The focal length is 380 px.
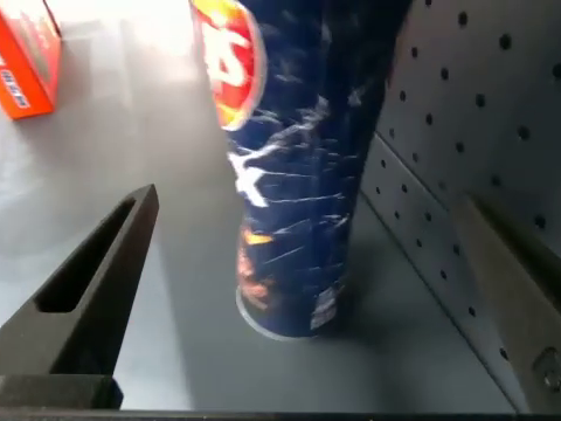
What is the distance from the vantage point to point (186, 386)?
8.23 inches

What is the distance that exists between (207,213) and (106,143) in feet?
0.44

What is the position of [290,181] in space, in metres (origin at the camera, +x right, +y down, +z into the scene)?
(0.003, -0.010, 0.128)

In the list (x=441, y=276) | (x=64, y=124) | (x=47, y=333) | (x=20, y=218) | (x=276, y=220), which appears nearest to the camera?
(x=47, y=333)

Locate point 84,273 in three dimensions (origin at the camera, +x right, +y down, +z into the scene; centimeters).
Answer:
(-4.5, 1.4, 8.7)

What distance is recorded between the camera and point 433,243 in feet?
0.76

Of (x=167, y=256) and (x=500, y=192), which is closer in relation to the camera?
(x=500, y=192)

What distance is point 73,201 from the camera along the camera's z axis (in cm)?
30.5

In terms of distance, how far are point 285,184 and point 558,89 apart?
10.1 cm

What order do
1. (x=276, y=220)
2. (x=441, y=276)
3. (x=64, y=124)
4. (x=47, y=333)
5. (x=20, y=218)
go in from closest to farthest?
(x=47, y=333) → (x=276, y=220) → (x=441, y=276) → (x=20, y=218) → (x=64, y=124)

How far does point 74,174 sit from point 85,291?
28.5cm

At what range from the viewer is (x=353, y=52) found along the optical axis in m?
0.10

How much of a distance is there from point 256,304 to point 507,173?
13.2 cm

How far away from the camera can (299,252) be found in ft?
0.51

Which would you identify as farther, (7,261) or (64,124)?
(64,124)

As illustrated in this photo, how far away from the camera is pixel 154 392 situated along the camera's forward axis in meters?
0.21

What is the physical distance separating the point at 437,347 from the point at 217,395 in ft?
0.41

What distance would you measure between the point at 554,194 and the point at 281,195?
0.10m

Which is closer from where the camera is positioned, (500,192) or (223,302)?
(500,192)

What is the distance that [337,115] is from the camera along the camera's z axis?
0.11m

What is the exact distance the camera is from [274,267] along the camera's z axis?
0.539 feet

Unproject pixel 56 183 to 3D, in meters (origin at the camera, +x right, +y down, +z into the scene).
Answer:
(-0.189, -0.023, 0.319)

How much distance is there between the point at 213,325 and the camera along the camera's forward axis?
0.23 meters
